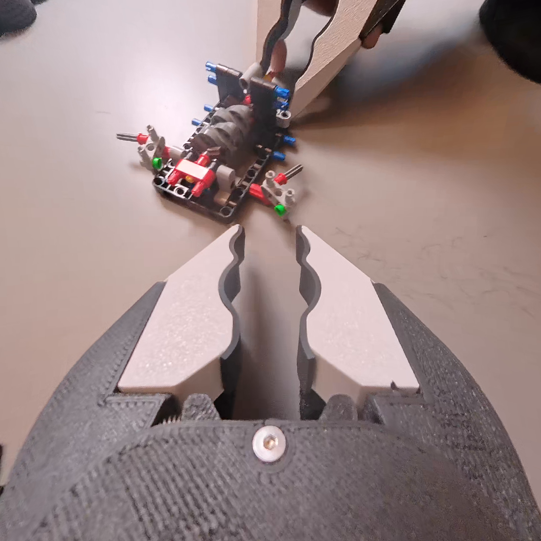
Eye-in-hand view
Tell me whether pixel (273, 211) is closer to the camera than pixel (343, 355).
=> No
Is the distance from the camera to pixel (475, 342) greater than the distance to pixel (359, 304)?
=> Yes
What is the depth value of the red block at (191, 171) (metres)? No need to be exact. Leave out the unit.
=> 0.15
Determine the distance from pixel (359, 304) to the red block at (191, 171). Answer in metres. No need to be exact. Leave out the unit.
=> 0.12
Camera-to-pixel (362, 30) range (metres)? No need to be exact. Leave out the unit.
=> 0.15
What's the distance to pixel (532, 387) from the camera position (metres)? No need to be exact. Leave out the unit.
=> 0.14
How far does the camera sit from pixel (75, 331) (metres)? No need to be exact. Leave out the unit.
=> 0.15
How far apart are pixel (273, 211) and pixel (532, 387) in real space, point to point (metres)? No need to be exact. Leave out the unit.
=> 0.17
